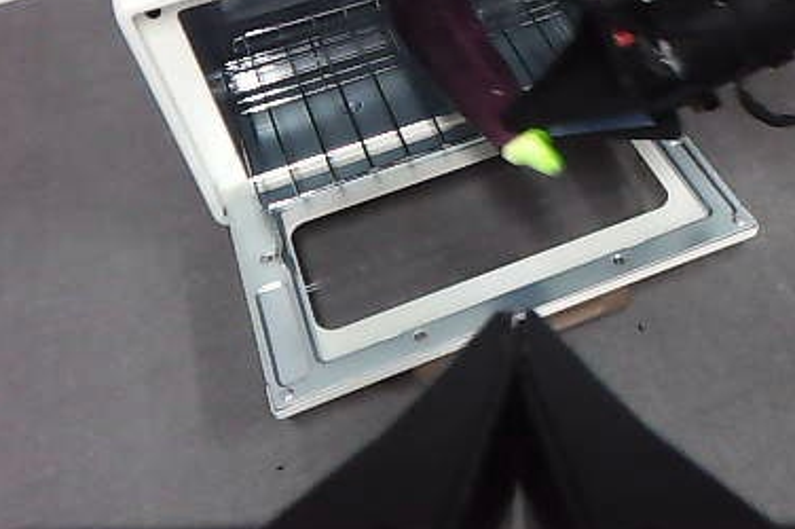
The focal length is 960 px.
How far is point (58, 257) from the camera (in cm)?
64.8
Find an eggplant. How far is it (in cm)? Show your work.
Location: (430, 9)
Endpoints: (444, 90), (501, 57)
Size in the image = √((501 − 444)² + (90 − 57)²) = 66 px
True size ≈ 4.0 cm
Depth = focal length × true size / size in the image = 960 × 4.0 / 66 = 58.2 cm
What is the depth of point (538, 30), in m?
0.698
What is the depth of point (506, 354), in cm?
11.3
